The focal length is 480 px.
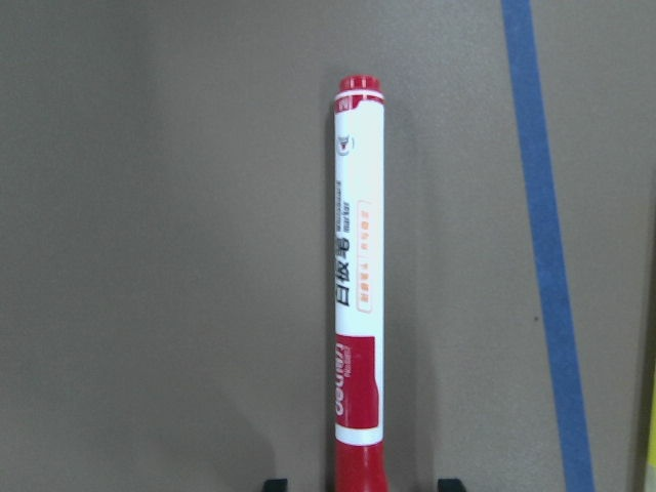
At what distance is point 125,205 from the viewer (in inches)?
6.05

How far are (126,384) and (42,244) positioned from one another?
5.3 cm

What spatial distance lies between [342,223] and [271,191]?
3.0 cm

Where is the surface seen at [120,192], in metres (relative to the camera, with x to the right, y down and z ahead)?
(-0.067, -0.018, 0.154)

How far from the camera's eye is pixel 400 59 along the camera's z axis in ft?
0.51

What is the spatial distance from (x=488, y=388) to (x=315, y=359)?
0.188 ft

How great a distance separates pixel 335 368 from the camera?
0.15 metres

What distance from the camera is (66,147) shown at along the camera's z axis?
6.04 inches

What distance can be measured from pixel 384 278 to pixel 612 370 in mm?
81

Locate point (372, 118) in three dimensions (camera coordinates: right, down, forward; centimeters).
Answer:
(1.3, -3.7, 13.7)

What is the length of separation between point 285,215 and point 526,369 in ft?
0.31

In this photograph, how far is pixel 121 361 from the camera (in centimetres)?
15.3

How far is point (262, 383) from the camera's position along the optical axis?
0.15 meters

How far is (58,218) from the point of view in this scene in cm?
15.3

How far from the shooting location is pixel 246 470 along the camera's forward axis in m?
0.15

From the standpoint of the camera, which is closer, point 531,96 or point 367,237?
point 367,237

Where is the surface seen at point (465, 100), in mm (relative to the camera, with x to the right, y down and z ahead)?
(45, -48, 156)

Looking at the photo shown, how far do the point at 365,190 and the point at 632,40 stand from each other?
0.11 metres

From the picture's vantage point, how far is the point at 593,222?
6.17 inches
